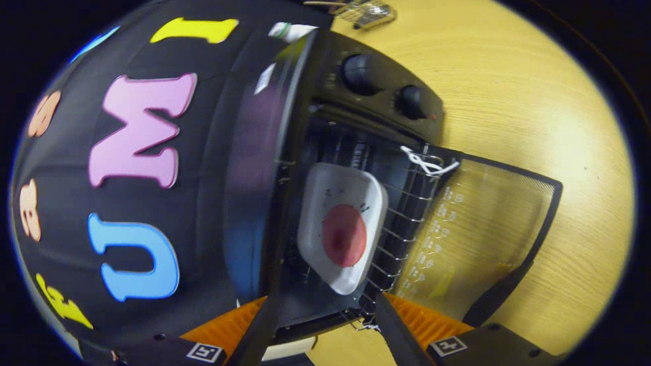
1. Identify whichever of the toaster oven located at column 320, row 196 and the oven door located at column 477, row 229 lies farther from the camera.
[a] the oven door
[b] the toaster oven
[b] the toaster oven
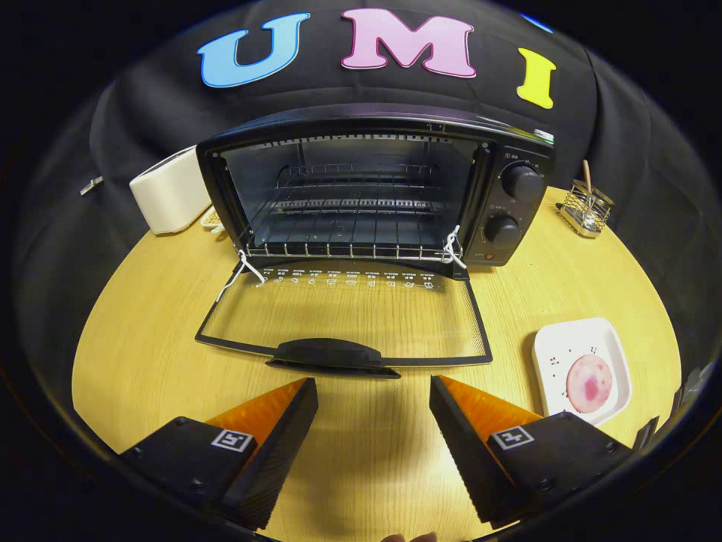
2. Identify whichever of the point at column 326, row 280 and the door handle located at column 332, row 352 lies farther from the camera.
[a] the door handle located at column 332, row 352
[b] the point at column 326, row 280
[b] the point at column 326, row 280
